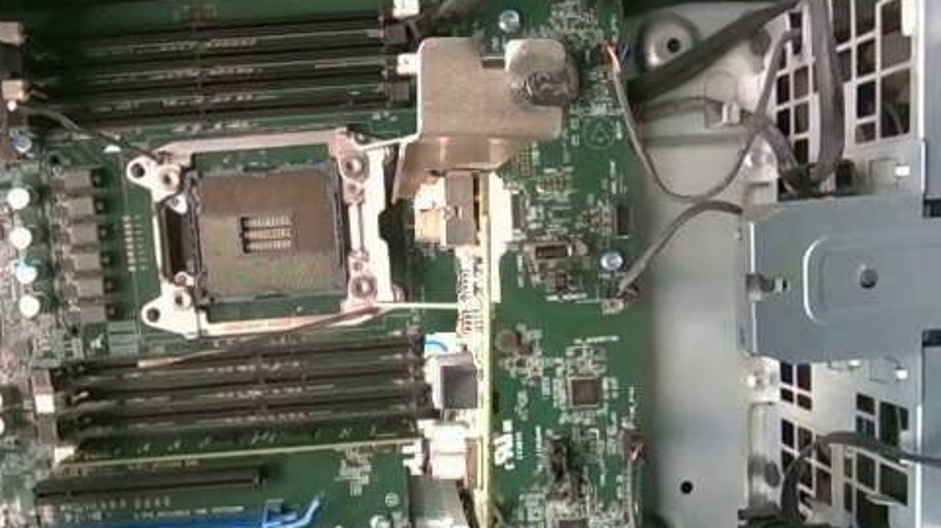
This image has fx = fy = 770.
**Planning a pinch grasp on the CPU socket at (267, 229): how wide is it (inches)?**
It measures about 3.3 in.

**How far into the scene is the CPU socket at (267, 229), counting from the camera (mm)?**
298 mm from the camera.

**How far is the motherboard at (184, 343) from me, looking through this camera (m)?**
Its depth is about 0.302 m.

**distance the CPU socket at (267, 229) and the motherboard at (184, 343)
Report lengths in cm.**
Roughly 5.5 cm in a straight line.

